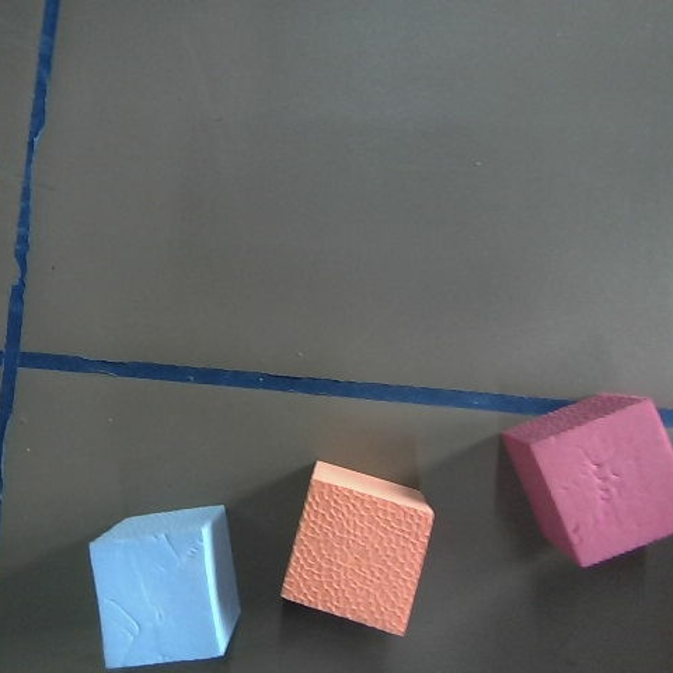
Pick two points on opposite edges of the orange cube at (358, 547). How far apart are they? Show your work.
Real size: about 6.1 cm
Opposite edges: (297, 531), (421, 564)
Size in the image = sqrt((421 - 297)^2 + (564 - 531)^2) = 128 px
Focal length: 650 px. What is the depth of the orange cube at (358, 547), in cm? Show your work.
Depth = focal length * real size / size in the image = 650 * 6.1 / 128 = 31.0 cm
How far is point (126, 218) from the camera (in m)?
0.395
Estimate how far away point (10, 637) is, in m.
0.386
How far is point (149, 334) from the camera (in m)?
0.389
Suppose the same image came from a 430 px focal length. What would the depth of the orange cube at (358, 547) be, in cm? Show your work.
Depth = focal length * real size / size in the image = 430 * 6.1 / 128 = 20.5 cm
